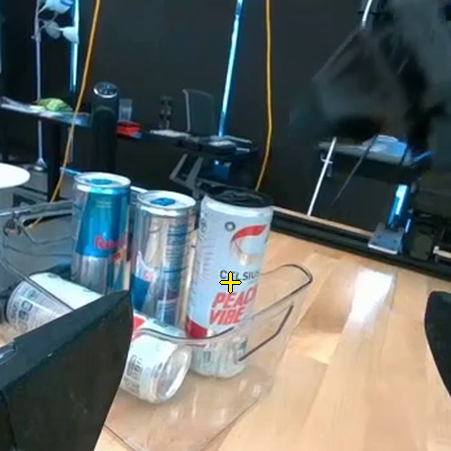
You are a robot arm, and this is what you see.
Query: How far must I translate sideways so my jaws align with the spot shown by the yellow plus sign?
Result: left: 1.1cm
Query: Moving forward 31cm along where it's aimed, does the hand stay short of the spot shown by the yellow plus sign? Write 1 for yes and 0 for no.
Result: 0
